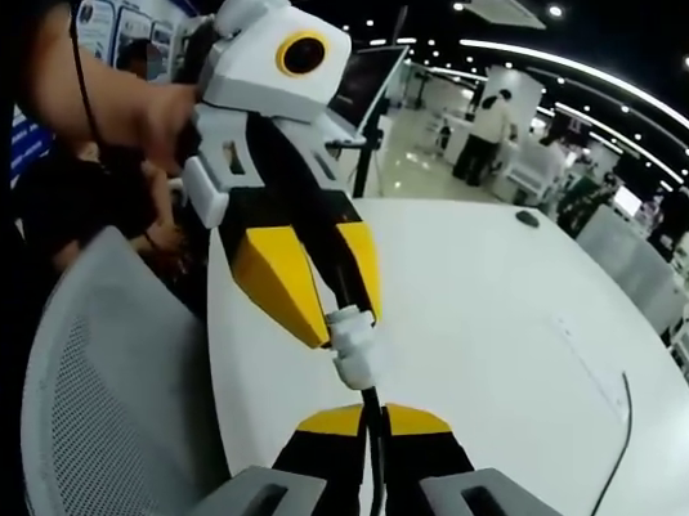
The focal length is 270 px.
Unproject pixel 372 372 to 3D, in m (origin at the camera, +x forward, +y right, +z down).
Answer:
(0.095, 0.010, 0.043)

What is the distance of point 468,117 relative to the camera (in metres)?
4.417

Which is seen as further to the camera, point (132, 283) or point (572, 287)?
point (572, 287)

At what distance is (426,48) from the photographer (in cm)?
437.0

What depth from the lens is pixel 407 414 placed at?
88mm

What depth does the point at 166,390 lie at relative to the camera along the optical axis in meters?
0.224

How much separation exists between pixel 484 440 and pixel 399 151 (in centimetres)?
422.0

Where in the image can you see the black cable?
[371, 404]

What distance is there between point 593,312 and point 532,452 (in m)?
0.476

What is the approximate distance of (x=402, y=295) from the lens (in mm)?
414

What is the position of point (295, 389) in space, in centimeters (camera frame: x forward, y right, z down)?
(27.0, -5.5, 14.2)

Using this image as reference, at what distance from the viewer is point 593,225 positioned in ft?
2.453

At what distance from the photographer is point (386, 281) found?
0.434 metres

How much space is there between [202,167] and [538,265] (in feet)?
2.418

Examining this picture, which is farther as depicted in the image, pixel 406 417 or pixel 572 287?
pixel 572 287

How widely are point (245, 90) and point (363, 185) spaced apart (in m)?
0.703

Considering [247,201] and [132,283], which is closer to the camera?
[247,201]

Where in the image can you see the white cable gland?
(354,344)

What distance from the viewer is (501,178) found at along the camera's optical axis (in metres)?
2.984
